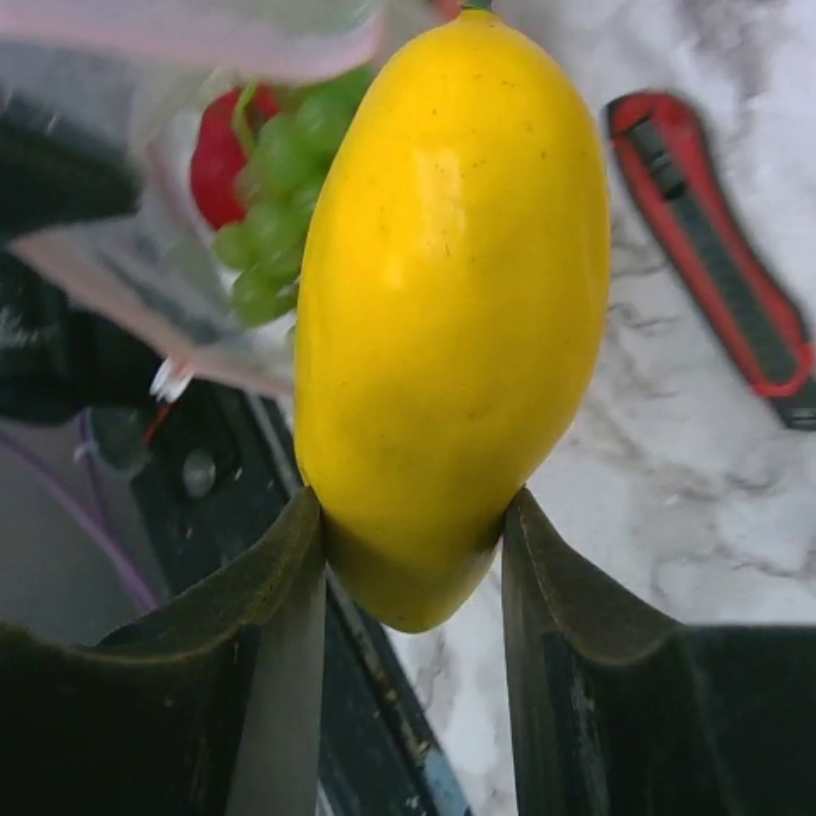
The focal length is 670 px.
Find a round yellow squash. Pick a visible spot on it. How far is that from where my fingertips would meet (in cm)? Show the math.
Where the fingertips would meet: pixel (424, 500), depth ≈ 14.9 cm
Round yellow squash: pixel (456, 272), depth ≈ 9.4 cm
Ahead = object depth - fingertip depth = 9.4 - 14.9 = -5.5 cm
Right of the fingertips ≈ 0.7 cm
Down from the fingertips ≈ -3.9 cm
Distance = √(ahead² + right² + down²) = √((-5.5)² + 0.7² + (-3.9)²) = 6.8 cm
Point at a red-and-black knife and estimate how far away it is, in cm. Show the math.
Position in the image: (660, 140)
Opposite edges: (632, 94), (808, 430)
Size in the image = √((808 - 632)² + (430 - 94)²) = 379 px
Actual size ≈ 15.6 cm
Depth = focal length × actual size / size in the image = 670 × 15.6 / 379 = 27.6 cm
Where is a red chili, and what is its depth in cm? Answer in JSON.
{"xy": [218, 160], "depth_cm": 28.1}
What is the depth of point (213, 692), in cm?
6.0
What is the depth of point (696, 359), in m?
0.28
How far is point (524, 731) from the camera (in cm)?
9.6
